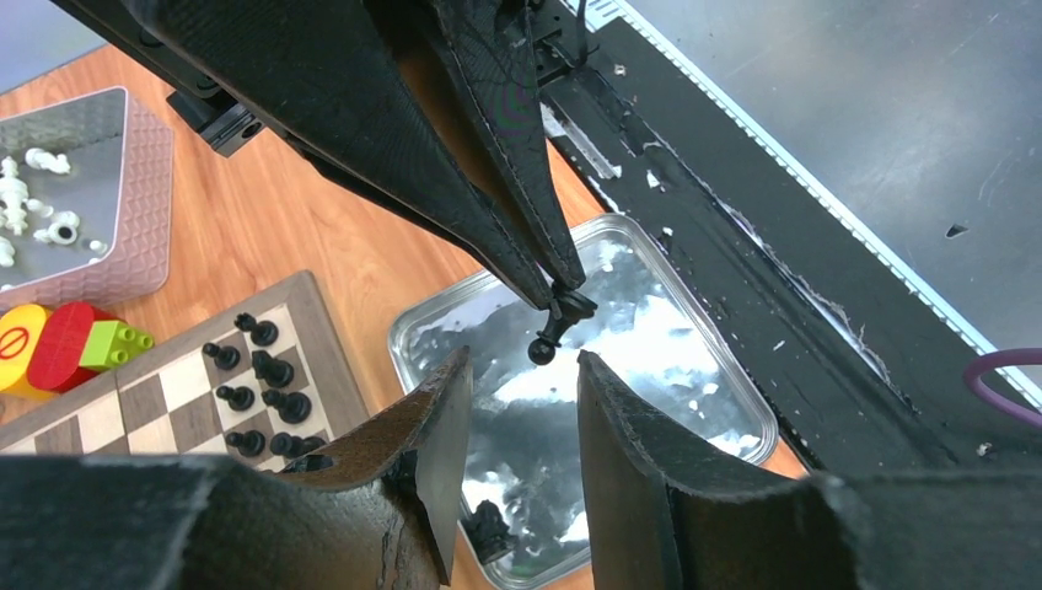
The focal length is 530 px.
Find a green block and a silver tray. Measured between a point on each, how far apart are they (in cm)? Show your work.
Green block: at (117, 343), depth ≈ 35.8 cm
Silver tray: at (653, 334), depth ≈ 33.8 cm
Offset across the image ≈ 36.0 cm
Depth offset = 35.8 - 33.8 = 2.0 cm
Distance = √(offset across the image² + depth offset²) = √(36.0² + 2.0²) = 36.1 cm
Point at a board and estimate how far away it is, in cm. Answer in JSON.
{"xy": [146, 411], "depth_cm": 33.7}
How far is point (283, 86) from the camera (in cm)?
7.4
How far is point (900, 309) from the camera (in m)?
0.33
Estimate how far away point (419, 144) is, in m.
0.10
